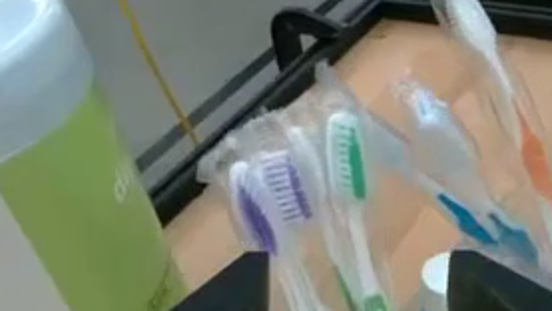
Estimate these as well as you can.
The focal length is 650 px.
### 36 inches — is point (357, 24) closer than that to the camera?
Yes

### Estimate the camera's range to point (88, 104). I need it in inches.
It's 10 inches away.

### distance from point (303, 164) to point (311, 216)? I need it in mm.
Best guess: 17 millimetres.

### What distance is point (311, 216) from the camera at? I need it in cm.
Close to 21 centimetres.

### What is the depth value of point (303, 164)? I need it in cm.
21 centimetres or so.

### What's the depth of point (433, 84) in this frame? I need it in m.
Depth: 0.53 metres.

